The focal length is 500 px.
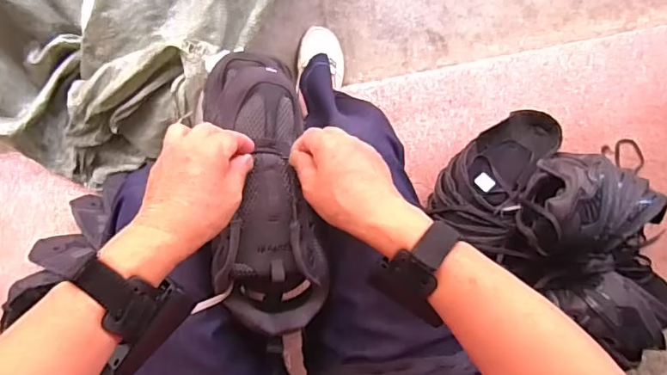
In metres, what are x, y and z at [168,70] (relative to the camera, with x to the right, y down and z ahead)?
(-0.245, -0.175, 0.746)

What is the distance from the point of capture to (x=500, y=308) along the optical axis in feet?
1.045

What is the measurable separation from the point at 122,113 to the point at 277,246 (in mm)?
464

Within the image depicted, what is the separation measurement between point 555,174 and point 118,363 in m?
0.625

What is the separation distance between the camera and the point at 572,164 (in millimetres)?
736

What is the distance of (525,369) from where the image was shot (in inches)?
12.01

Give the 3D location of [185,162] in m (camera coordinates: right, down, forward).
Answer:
(-0.106, -0.017, 0.357)

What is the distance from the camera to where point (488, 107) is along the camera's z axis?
0.963m

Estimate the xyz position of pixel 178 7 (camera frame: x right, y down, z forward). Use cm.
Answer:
(-23.5, -27.3, 75.9)

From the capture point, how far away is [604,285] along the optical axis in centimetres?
75.3

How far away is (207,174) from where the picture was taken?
1.172 ft

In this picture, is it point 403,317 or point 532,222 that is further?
point 532,222

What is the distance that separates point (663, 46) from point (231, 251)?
3.299 ft

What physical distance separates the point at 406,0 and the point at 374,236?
75.5 cm

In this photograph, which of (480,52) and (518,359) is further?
(480,52)

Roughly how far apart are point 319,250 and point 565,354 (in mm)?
227

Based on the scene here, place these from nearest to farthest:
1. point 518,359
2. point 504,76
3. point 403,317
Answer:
point 518,359 < point 403,317 < point 504,76

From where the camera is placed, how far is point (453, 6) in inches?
39.28

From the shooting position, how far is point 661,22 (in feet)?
3.358

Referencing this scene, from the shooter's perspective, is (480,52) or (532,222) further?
(480,52)

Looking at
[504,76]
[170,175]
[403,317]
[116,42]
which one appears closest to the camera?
[170,175]

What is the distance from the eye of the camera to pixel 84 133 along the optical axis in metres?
0.793

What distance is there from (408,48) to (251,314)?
2.235 ft
